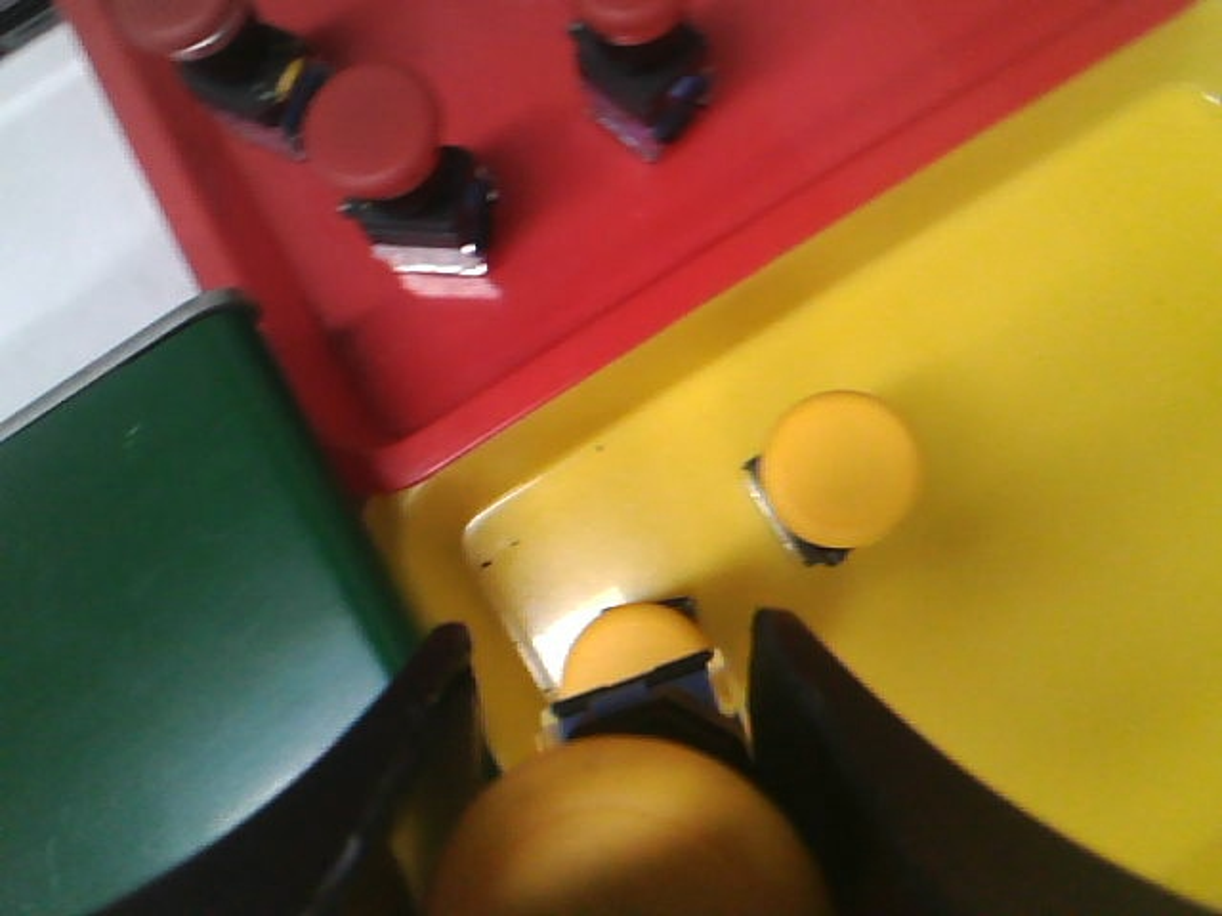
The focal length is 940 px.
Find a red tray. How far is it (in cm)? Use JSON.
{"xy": [842, 94], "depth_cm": 32.1}
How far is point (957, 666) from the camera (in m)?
0.29
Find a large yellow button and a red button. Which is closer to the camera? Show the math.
Large yellow button: pixel (613, 825), depth: about 8.0 cm
Red button: pixel (371, 123), depth: about 24.9 cm
Depths: 8.0 < 24.9
Closer to the camera: large yellow button
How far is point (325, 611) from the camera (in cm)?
23.9
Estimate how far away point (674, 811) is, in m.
0.08
